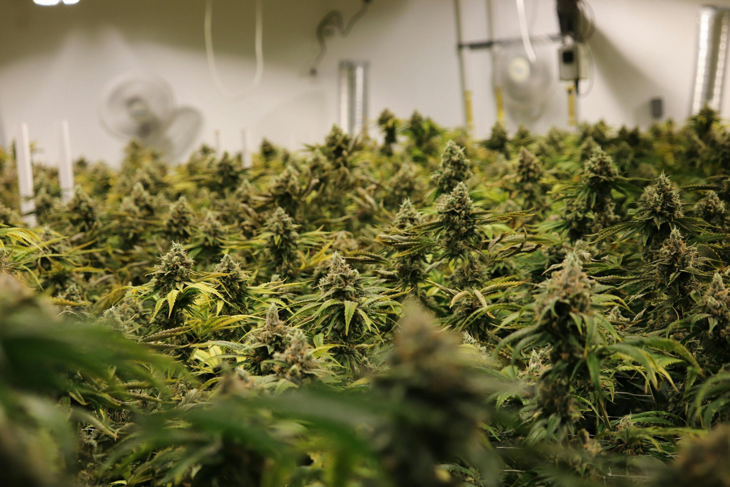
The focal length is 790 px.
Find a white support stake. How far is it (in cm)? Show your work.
Location: (25, 176)
Edge pixels: (21, 123), (30, 226)
Span in pixels = √((30 - 21)² + (226 - 123)²) = 103 px
Real span ≈ 23.0 cm
Depth = focal length × real span / span in pixels = 790 × 23.0 / 103 = 176.4 cm
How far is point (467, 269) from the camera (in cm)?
124.5
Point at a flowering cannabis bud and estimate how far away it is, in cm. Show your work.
Location: (564, 309)
Edge pixels: (560, 359), (568, 254)
Span in pixels = √((568 - 560)² + (359 - 254)²) = 105 px
Real span ≈ 13.0 cm
Depth = focal length × real span / span in pixels = 790 × 13.0 / 105 = 97.8 cm
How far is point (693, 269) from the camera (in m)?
1.115
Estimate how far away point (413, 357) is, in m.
0.827
